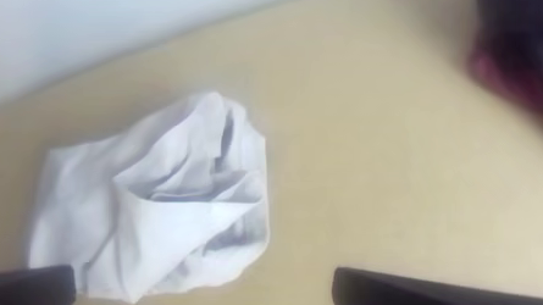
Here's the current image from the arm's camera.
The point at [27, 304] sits 7 centimeters from the camera.
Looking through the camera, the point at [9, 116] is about 77 centimeters away.
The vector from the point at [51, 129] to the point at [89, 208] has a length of 31 centimeters.
